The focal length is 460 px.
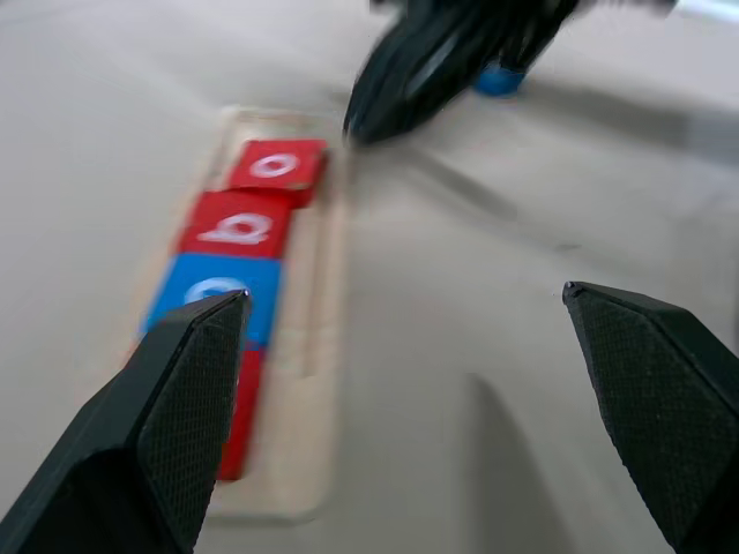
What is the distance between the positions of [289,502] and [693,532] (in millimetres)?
76

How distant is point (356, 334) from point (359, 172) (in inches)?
3.28

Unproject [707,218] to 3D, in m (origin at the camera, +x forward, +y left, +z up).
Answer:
(0.197, -0.147, 0.026)

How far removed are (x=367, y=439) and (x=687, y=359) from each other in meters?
0.07

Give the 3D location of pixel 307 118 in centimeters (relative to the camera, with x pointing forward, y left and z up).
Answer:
(21.9, 3.1, 7.7)

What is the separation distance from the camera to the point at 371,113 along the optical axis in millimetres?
149

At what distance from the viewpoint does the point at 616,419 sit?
0.269 ft

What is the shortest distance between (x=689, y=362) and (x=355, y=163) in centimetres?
15.5

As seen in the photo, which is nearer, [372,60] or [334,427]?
[334,427]

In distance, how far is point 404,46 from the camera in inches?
6.07

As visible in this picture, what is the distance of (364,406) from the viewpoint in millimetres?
120

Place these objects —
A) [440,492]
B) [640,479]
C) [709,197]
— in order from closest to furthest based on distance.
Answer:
[640,479] → [440,492] → [709,197]

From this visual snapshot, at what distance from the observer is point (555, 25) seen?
168 mm

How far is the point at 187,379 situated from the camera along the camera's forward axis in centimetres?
6.9

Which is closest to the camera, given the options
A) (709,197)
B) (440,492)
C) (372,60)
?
(440,492)

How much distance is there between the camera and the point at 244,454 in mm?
106

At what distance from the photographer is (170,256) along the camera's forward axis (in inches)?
6.04

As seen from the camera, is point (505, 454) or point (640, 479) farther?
point (505, 454)

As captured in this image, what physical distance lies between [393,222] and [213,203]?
0.214ft

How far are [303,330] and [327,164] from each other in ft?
0.29

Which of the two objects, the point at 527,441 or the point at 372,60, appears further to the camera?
the point at 372,60

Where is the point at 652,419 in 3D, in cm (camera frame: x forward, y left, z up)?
(7.2, -4.5, -2.3)

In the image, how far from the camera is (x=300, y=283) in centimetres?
14.4
